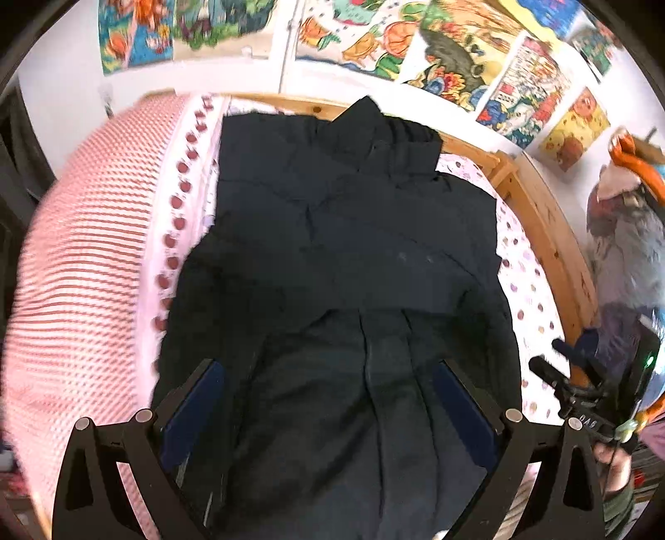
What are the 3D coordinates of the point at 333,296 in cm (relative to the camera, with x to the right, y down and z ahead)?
(0.5, 0.9, 28.7)

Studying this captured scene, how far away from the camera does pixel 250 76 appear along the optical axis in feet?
1.499

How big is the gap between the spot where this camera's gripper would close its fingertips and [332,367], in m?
0.136

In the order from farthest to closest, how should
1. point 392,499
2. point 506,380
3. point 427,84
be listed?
point 427,84 > point 506,380 > point 392,499

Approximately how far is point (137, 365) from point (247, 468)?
160 mm

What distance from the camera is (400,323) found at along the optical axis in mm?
298

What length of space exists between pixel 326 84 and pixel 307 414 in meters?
0.693

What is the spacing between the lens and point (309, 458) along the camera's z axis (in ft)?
0.603

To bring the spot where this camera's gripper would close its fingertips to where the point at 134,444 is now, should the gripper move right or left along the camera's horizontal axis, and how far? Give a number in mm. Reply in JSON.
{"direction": "left", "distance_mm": 56}

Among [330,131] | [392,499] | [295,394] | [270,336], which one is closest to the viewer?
[392,499]

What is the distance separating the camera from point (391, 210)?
0.335 meters

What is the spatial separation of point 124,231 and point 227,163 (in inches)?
6.14

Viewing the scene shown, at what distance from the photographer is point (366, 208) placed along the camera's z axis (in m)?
0.319

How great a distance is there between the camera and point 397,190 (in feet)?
1.235

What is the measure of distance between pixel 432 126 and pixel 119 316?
829 millimetres

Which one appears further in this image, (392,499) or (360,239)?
(360,239)

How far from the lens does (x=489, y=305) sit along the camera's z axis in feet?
1.142

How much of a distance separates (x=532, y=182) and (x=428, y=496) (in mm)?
843

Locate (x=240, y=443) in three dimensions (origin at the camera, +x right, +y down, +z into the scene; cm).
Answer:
(-7.8, 13.7, 18.8)

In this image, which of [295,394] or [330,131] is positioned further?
[330,131]

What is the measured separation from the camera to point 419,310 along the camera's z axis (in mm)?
306

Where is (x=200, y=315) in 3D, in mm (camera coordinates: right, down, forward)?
(-136, 29, 249)

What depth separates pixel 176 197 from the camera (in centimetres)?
26.6

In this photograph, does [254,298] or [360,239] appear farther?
[360,239]

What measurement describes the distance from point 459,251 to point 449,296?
0.084 metres

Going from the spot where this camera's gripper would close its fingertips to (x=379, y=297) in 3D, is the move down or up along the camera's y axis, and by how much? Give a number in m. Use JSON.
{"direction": "up", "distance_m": 0.025}

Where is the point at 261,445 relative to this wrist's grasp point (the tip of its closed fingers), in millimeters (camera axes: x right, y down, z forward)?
(-58, 101, 57)
